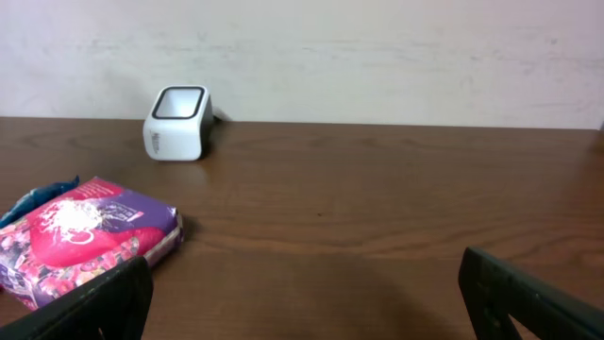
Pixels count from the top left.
Prompt: What direction, left or right, puts the gripper in line with the pink-purple package at [101, 225]?
Response: left

Prompt: Please report the distance between the fingertips and the small white box-shaped barcode scanner at [176, 127].
Response: ~42 centimetres

Prompt: 7 centimetres forward along the gripper axis — would that still leave it short of the pink-purple package at [101, 225]?
Response: yes

